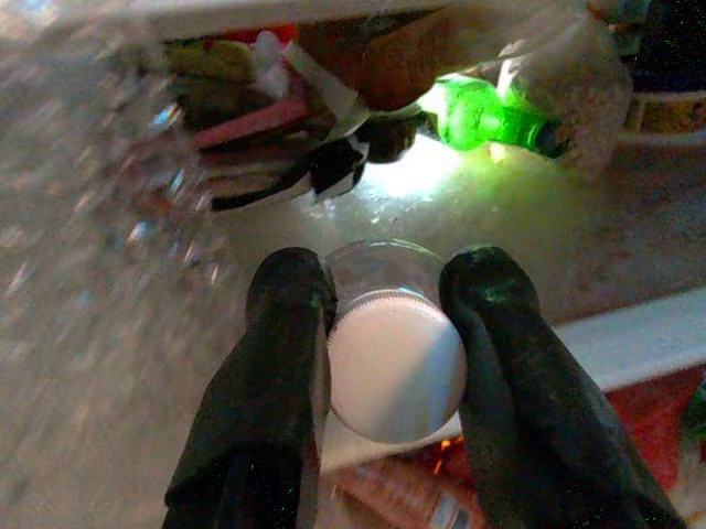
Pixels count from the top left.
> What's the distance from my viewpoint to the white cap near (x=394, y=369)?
8.0 centimeters
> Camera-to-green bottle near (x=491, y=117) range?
38.2 centimeters
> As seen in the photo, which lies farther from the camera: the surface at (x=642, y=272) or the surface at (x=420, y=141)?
the surface at (x=420, y=141)
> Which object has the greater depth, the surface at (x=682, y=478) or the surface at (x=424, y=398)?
the surface at (x=682, y=478)
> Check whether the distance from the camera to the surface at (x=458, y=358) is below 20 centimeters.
yes
